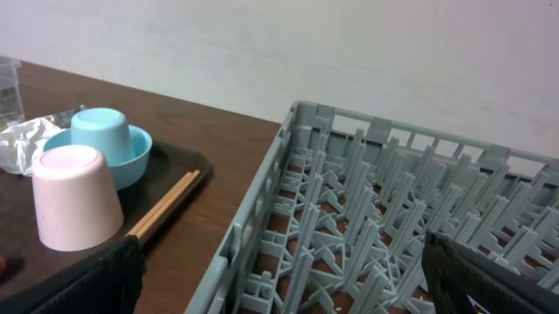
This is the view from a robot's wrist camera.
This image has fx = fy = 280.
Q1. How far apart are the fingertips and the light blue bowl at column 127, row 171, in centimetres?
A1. 30.2 centimetres

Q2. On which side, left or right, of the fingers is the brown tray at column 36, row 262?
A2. left

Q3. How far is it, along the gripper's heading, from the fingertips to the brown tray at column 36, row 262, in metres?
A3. 0.118 metres

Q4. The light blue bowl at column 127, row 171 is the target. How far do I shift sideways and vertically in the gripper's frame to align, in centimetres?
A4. left: 18.1 centimetres, then down: 8.6 centimetres

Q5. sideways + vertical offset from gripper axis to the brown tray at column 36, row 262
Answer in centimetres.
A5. left: 21.9 centimetres, then down: 12.2 centimetres

